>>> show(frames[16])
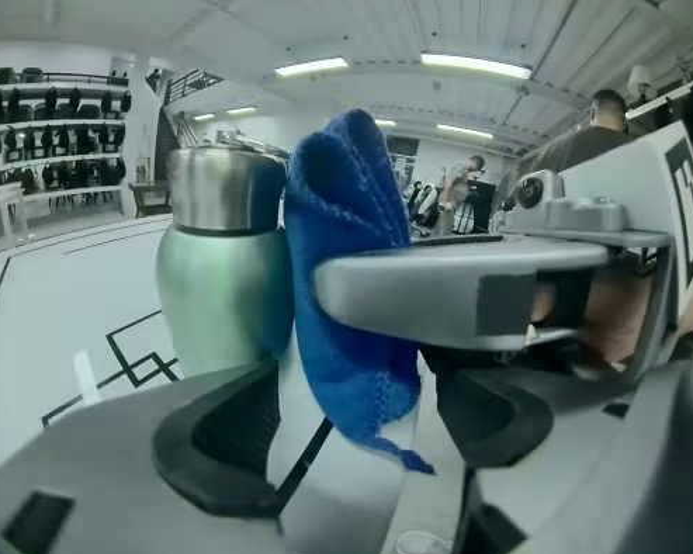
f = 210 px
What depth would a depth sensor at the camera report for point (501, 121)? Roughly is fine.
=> ~2.9 metres
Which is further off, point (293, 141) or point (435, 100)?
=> point (293, 141)
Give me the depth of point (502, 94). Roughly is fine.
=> ~2.0 metres
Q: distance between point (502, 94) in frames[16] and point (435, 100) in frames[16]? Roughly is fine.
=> ~1.3 metres
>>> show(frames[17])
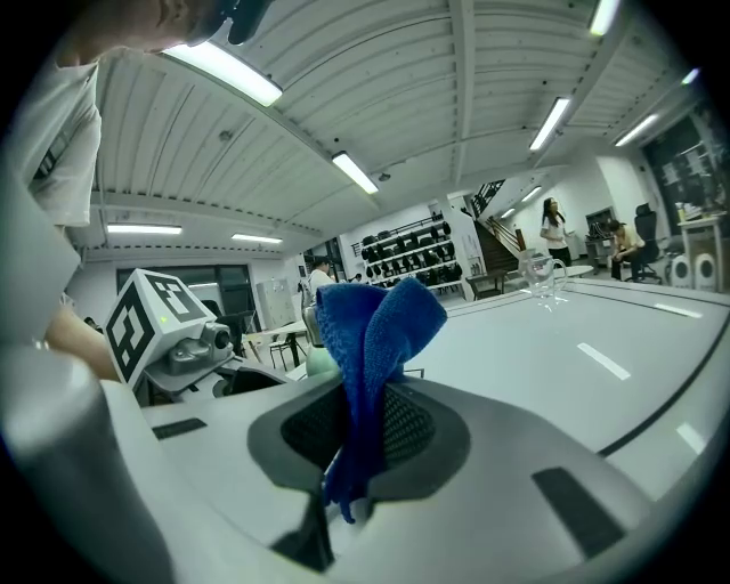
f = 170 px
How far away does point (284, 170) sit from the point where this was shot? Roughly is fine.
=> ~2.0 metres
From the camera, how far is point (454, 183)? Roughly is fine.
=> ~3.1 metres
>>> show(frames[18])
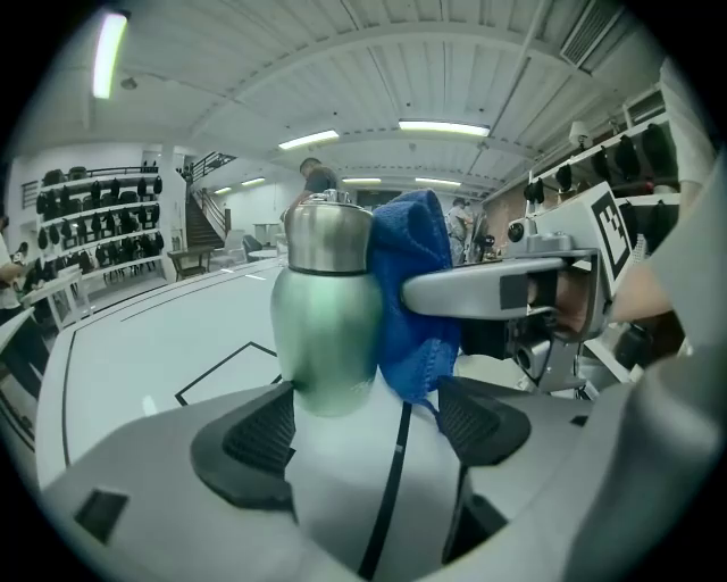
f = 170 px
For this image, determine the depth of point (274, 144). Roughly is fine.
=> ~2.7 metres
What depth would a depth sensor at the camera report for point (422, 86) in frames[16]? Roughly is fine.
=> ~2.5 metres
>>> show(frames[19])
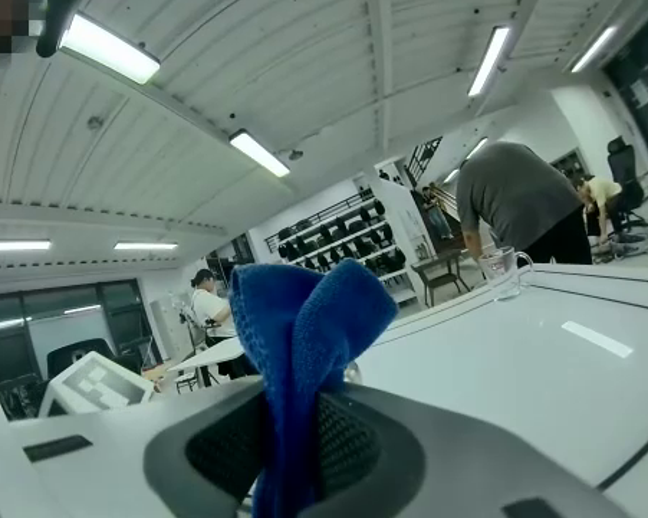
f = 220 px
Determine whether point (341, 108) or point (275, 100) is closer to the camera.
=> point (275, 100)
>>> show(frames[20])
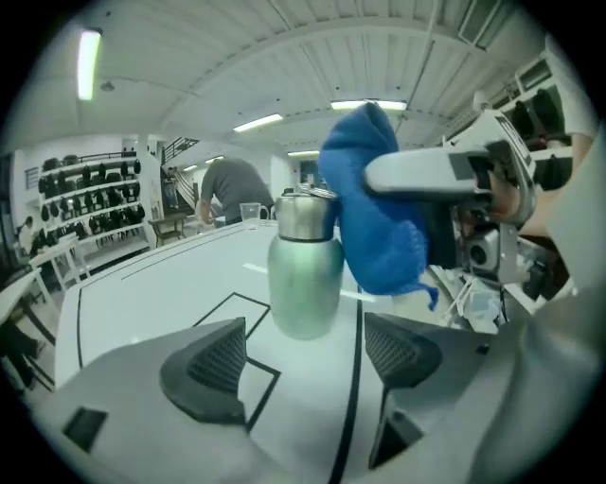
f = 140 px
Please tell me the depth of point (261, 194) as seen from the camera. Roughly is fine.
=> ~1.2 metres
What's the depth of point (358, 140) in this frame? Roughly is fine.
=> ~0.1 metres
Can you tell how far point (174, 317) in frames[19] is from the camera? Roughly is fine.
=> ~4.0 metres
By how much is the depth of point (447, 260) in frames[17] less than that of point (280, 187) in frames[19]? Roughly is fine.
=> 0.5 metres
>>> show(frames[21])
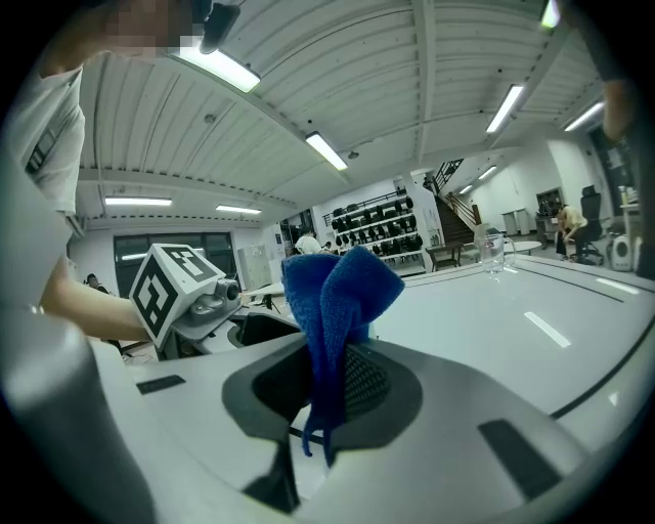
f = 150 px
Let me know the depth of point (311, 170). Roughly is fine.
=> ~3.0 metres
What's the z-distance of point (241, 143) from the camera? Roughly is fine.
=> ~1.8 metres
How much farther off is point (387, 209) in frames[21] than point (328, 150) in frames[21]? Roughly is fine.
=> ~1.2 metres
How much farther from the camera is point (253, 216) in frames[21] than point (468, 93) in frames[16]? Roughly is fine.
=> 2.2 metres
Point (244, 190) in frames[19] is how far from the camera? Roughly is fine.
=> ~3.5 metres
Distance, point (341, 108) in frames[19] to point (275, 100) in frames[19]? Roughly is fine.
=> ~0.9 metres
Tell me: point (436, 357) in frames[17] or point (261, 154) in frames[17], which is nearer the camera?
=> point (436, 357) in frames[17]
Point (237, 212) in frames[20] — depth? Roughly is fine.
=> ~1.1 metres
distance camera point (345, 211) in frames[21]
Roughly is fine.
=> ~3.7 metres
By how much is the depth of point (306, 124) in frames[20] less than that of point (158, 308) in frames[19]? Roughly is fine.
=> 0.9 metres
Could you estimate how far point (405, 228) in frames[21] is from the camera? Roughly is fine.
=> ~3.1 metres
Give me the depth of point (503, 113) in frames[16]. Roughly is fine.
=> ~2.5 metres
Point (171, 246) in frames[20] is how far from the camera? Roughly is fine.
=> ~0.3 metres
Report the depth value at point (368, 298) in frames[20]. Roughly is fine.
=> ~0.2 metres
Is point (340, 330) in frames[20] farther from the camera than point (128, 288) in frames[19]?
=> no
